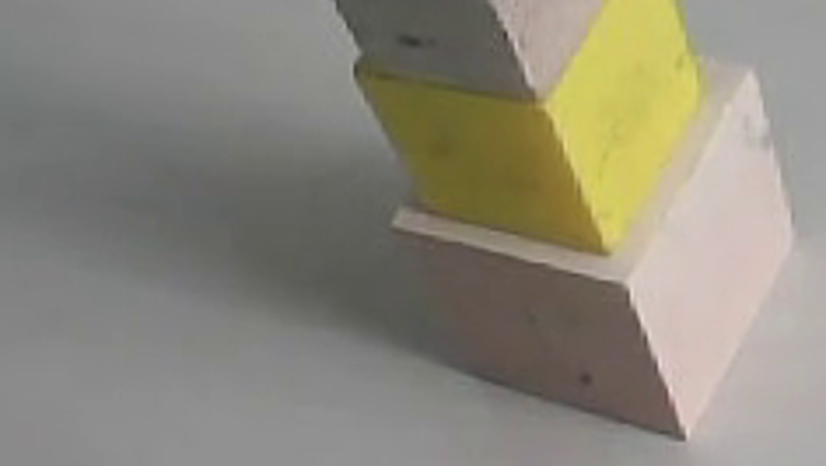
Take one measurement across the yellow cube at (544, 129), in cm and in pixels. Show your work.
Real size ≈ 8.4 cm
Opposite edges: (417, 191), (694, 56)
Size in pixels = √((694 - 417)² + (191 - 56)²) = 308 px
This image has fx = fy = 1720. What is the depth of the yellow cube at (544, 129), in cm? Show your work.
Distance = focal length × real size / size in pixels = 1720 × 8.4 / 308 = 46.9 cm
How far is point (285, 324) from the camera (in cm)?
59.6
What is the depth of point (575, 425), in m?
0.54
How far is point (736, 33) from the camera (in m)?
0.62
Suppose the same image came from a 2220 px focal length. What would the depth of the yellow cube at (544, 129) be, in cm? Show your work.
Distance = focal length × real size / size in pixels = 2220 × 8.4 / 308 = 60.5 cm
